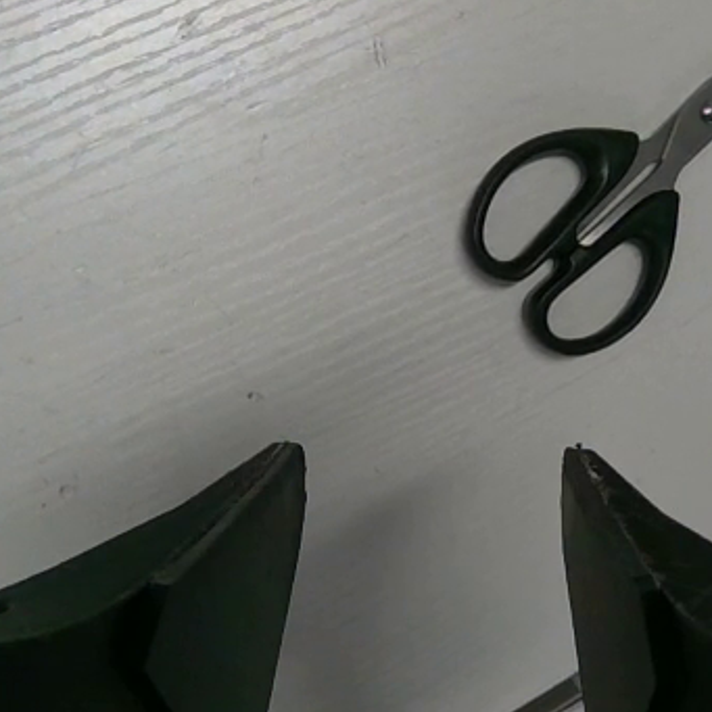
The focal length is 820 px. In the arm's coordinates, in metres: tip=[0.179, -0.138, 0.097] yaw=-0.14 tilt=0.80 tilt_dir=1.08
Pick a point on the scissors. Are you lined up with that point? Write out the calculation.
Scissors: at (625, 203)
Spot straight below the gripper: (339, 389)
Error right in the image ≈ 0.085 m
Error up in the image ≈ 0.052 m
Image right, in the arm's axes = (cos(yaw), sin(yaw)) = (cos(-0.14), sin(-0.14)) = (0.990, -0.140)
Image up, in the arm's axes = (-sin(yaw), cos(yaw)) = (0.140, 0.990)
Move = error right × image right + error up × image up = 0.085 × (0.990, -0.140) + 0.052 × (0.140, 0.990) = (0.091, 0.040) m
New position = tip + move = (0.179, -0.138) + (0.091, 0.040) = (0.270, -0.098) m
Length of the move = √(0.091² + 0.040²) = 0.099 m
Lined up (within 0.02 m)? 0.099 ≥ 0.02, so no
